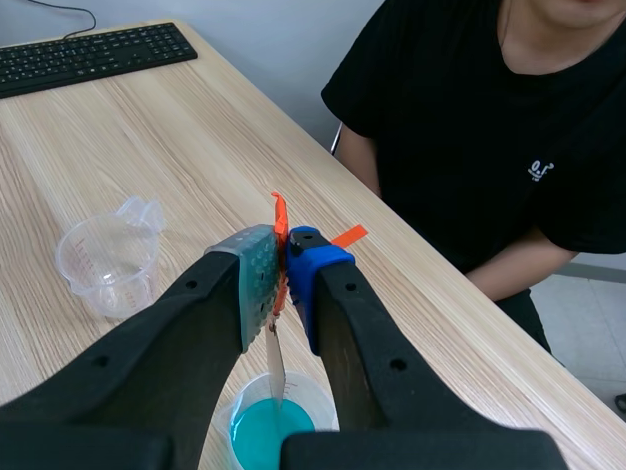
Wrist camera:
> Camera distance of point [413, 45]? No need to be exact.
approximately 22 inches
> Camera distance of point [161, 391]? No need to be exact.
approximately 3 inches
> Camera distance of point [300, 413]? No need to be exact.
approximately 15 inches
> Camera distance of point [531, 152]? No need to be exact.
approximately 21 inches
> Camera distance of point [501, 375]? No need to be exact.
approximately 18 inches
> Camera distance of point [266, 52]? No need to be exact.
approximately 35 inches
